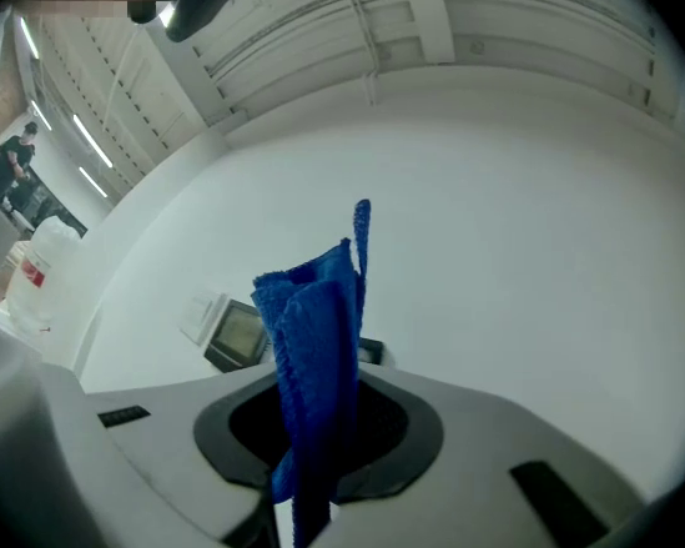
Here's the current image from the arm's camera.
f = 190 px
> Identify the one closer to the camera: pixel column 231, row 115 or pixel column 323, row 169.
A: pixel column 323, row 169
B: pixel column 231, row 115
A
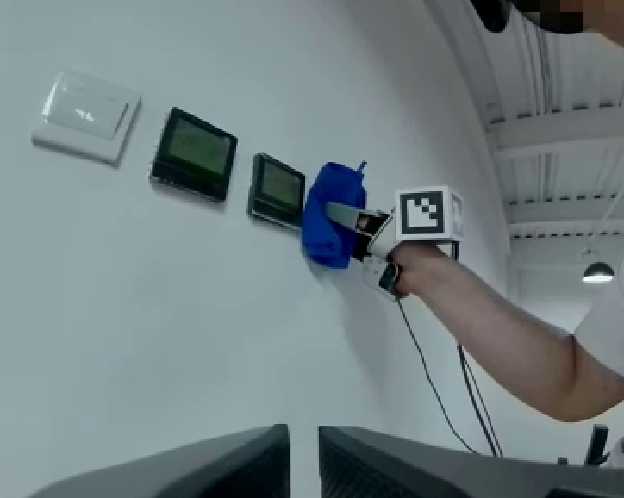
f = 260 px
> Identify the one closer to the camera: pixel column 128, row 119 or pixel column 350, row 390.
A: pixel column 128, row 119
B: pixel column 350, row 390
A
